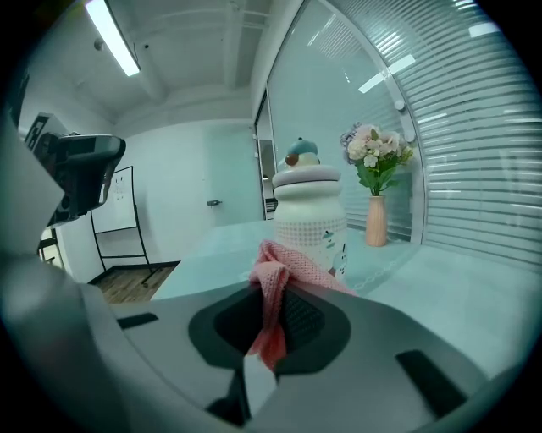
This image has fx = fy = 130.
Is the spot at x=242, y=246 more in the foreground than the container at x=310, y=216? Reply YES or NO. NO
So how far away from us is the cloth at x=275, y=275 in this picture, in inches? 3.7
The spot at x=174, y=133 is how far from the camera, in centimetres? 165.5
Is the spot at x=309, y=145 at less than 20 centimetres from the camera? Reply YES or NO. YES
